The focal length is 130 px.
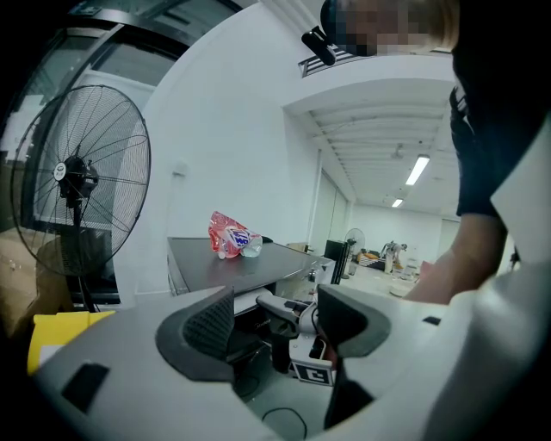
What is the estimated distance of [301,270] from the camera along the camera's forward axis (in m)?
0.456

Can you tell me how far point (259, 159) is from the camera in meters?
1.209

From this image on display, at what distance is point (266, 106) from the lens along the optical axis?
112.6 cm

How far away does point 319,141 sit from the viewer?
2.053 metres

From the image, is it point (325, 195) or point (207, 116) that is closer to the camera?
point (207, 116)

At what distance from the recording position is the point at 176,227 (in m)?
0.759

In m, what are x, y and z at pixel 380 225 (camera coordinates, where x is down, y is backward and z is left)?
(0.161, -4.011, -3.830)

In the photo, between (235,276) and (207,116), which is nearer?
(235,276)

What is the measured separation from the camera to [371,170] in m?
2.659

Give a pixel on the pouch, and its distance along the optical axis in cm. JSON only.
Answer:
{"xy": [231, 235], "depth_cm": 47.6}

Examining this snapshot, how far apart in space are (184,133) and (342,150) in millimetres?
2732

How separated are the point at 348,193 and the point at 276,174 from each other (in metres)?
3.699

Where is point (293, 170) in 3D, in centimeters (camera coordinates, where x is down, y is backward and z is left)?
(-67.9, -165.7, -22.2)

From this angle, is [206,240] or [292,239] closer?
[206,240]

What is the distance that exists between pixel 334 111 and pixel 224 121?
64.00 inches

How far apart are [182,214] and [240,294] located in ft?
2.619

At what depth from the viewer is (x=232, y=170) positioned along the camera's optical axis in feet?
3.339

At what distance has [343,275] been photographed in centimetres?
295.8
